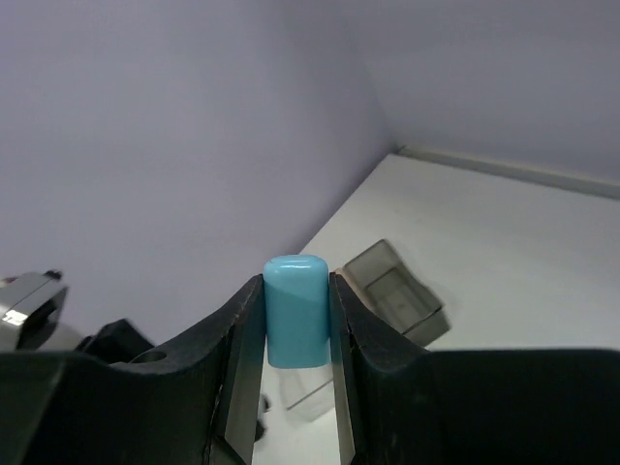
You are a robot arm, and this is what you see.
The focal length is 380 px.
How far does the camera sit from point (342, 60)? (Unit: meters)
about 0.716 m
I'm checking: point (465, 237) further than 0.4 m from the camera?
yes
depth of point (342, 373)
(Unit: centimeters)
about 7.9 cm
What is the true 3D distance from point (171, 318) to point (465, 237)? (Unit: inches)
about 20.3 in
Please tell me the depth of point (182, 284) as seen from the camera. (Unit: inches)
about 26.2 in
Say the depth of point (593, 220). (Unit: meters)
about 0.528 m
